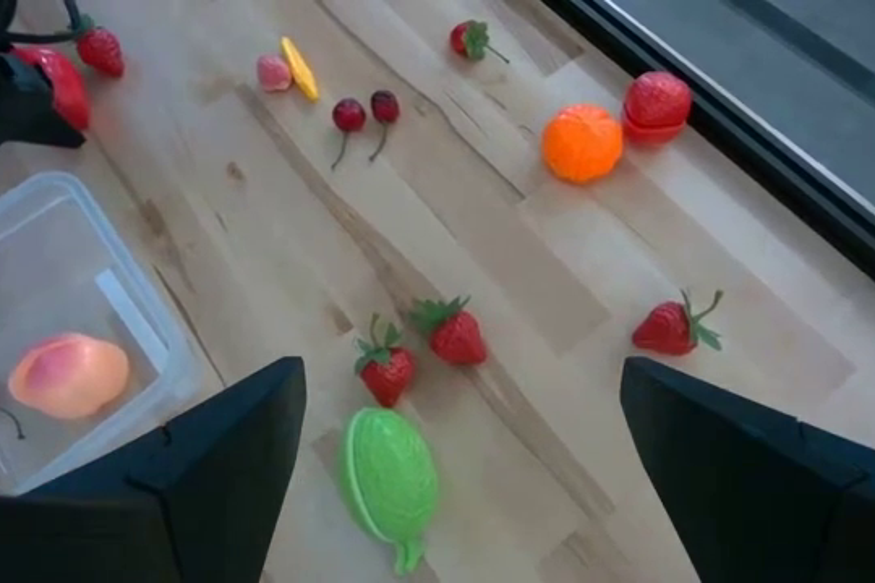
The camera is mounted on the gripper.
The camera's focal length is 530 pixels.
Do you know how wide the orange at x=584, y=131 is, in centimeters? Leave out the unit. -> 4.9
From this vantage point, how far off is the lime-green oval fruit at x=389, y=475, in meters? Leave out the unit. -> 0.266
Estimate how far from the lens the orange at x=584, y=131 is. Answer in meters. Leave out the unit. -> 0.335
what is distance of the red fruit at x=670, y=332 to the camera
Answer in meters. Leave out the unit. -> 0.298
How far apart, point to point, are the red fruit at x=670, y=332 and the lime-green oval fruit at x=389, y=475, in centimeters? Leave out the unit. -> 17.4
